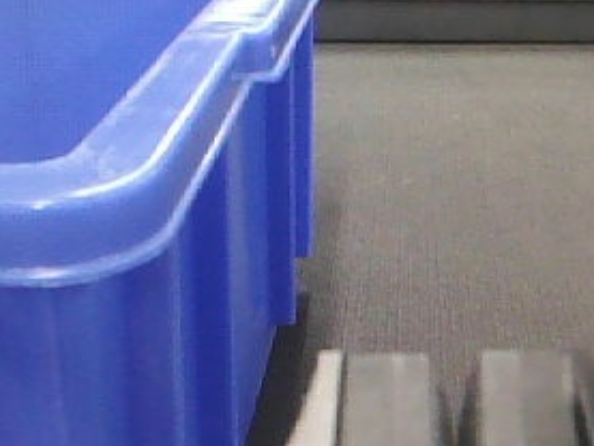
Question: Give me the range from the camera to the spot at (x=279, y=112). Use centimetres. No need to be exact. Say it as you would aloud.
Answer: thirty-eight centimetres

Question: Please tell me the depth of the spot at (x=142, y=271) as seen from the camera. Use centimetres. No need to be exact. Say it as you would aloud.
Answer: twenty-two centimetres

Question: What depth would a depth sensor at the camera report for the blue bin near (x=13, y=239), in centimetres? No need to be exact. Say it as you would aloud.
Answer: nineteen centimetres

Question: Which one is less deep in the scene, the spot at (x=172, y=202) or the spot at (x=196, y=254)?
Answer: the spot at (x=172, y=202)

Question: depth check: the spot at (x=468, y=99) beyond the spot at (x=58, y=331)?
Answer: yes

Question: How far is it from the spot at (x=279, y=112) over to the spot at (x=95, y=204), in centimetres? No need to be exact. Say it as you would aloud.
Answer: twenty centimetres

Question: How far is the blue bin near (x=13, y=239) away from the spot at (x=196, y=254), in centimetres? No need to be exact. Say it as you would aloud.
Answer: nine centimetres

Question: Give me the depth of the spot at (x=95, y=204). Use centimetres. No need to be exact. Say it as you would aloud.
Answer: nineteen centimetres

